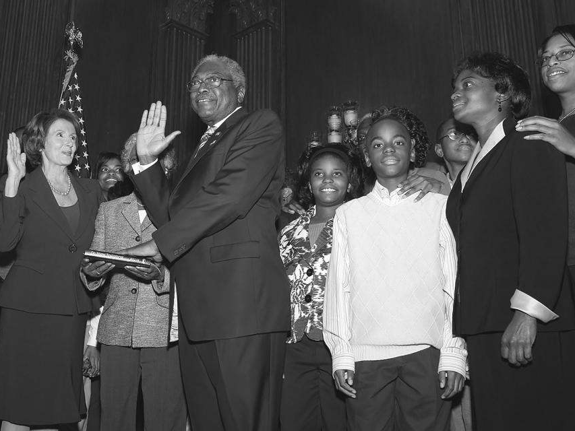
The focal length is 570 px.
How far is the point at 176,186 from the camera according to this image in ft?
7.11

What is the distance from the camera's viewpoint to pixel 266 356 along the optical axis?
1916 mm

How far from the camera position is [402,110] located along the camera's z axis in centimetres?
289

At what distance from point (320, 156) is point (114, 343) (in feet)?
4.43

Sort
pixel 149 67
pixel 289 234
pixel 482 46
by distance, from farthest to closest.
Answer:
pixel 149 67 > pixel 482 46 > pixel 289 234

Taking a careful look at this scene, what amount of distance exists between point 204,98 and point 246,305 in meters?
0.94

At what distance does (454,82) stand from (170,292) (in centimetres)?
142

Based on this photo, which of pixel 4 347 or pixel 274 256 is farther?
pixel 4 347

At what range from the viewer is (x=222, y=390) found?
6.10 feet

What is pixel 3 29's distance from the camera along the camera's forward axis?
4.73 meters

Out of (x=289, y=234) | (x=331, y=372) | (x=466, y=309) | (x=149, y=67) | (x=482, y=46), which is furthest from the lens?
(x=149, y=67)

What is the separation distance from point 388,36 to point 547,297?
345 cm

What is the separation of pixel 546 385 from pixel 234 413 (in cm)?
96

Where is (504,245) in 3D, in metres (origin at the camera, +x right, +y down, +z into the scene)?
(0.69, 0.09, 1.79)

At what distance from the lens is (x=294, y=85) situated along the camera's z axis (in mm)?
5308

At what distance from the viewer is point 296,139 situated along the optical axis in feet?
16.9

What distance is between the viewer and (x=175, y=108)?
5.35 metres

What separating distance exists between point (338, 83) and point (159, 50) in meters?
1.75

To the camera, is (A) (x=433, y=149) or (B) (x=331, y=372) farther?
(A) (x=433, y=149)

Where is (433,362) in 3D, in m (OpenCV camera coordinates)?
(0.52, 0.52, 2.02)

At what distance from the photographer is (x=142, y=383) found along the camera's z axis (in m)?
2.58

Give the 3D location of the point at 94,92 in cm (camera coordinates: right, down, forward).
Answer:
(-163, -104, 485)

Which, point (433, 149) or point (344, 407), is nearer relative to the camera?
point (344, 407)
